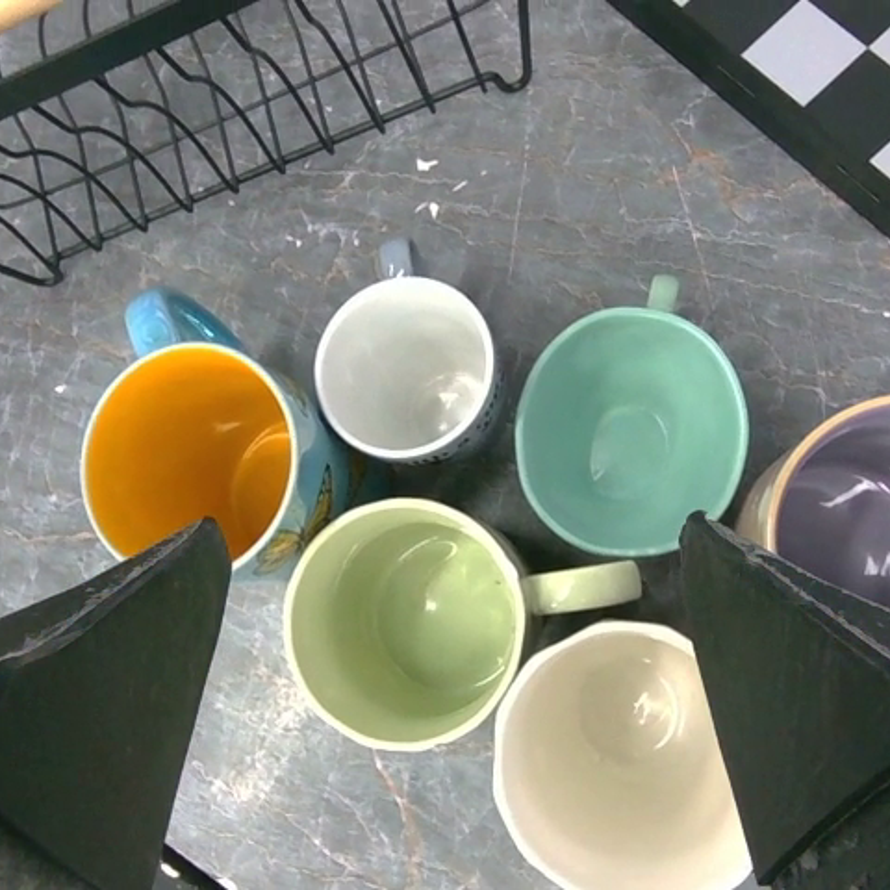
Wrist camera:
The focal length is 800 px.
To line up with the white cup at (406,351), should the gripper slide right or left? left
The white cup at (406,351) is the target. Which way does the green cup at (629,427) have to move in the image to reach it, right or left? left
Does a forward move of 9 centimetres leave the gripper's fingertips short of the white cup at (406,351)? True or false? true
